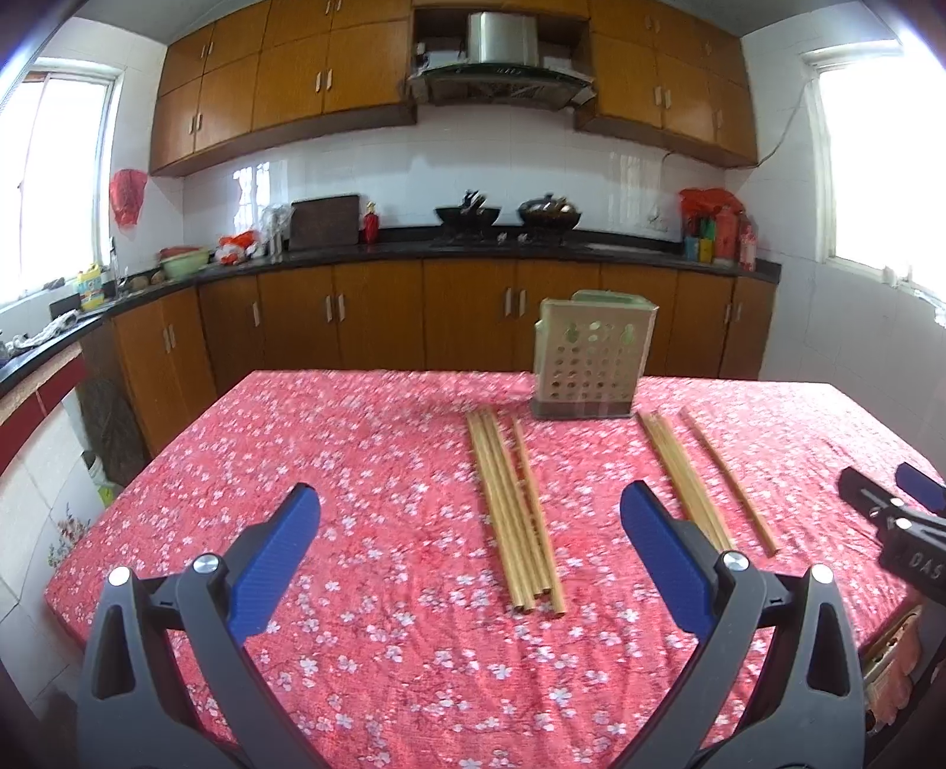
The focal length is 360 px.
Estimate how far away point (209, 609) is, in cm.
4.8
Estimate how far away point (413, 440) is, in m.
0.390
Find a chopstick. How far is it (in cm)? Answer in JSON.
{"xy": [767, 538], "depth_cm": 22.3}
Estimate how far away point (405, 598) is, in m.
0.209
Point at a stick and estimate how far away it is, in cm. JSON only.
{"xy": [560, 607], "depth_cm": 19.7}
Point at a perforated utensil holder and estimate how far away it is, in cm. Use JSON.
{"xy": [592, 338], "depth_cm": 38.9}
